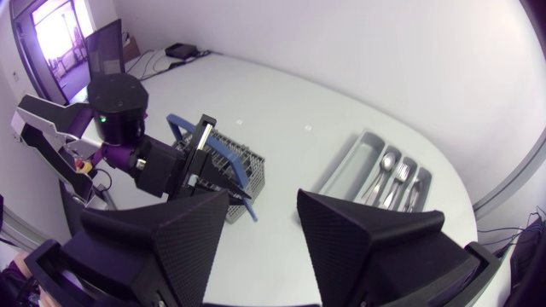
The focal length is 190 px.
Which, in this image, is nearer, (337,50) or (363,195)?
(363,195)

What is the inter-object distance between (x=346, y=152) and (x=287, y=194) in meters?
0.236

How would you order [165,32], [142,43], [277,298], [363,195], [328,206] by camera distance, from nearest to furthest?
[328,206] → [277,298] → [363,195] → [165,32] → [142,43]

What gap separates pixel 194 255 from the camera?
73 mm

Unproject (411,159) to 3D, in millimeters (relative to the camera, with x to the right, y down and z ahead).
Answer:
(444, 49, 466)

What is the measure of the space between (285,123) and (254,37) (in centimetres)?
49.0

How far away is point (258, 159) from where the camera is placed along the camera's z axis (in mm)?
420

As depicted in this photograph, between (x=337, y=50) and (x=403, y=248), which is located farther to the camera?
(x=337, y=50)

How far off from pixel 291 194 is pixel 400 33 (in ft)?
2.027

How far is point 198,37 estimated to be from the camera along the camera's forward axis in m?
1.052

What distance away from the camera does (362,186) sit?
1.466 feet

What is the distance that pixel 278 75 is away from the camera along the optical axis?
85.2 centimetres

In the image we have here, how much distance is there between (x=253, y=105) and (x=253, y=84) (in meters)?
0.140

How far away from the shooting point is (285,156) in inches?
22.24

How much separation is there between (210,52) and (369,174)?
1.074 meters

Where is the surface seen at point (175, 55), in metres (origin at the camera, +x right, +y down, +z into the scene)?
(-0.577, -0.565, 1.060)

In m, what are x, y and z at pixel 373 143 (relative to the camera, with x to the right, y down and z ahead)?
(0.344, 0.000, 0.552)

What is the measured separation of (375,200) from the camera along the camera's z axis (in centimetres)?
44.8

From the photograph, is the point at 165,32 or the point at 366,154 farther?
the point at 165,32

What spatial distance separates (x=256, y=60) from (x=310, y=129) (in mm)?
522

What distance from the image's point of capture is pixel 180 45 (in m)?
1.095

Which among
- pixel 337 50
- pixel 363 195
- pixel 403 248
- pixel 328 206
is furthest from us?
pixel 337 50

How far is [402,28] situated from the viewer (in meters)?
0.425
